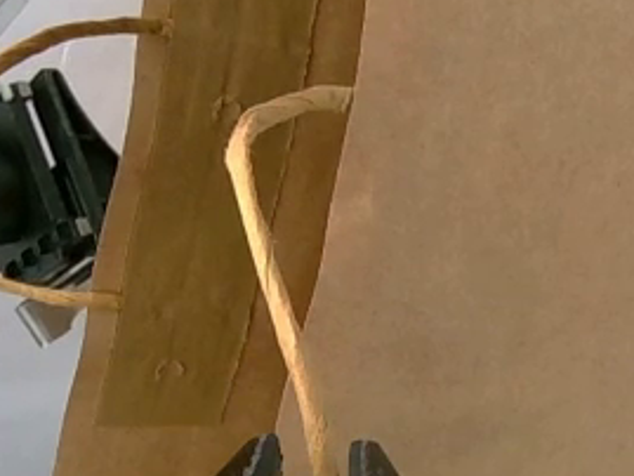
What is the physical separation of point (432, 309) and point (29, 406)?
777mm

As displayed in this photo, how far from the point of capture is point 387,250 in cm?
15.2

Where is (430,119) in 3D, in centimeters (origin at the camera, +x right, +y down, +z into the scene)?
(1.8, -1.8, 14.7)

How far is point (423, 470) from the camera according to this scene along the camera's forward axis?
0.569ft

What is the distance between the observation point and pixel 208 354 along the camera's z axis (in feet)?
0.87

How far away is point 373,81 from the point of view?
0.14 m

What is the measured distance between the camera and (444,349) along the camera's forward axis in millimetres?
165

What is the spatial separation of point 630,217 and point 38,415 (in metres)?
0.79

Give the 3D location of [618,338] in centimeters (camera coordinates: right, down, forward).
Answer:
(6.4, 2.1, 19.2)

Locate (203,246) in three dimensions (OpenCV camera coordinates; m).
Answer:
(-0.030, 0.003, 0.249)

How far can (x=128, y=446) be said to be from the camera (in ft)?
0.88

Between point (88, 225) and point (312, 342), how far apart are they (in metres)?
0.36

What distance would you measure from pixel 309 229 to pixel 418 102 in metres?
0.12

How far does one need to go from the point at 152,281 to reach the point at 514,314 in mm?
109

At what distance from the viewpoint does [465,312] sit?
166 mm

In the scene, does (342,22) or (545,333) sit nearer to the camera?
(545,333)

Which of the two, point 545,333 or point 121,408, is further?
point 121,408

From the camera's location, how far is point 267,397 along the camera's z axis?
11.19 inches

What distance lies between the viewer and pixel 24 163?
48.7 centimetres

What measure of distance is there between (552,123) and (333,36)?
96 mm
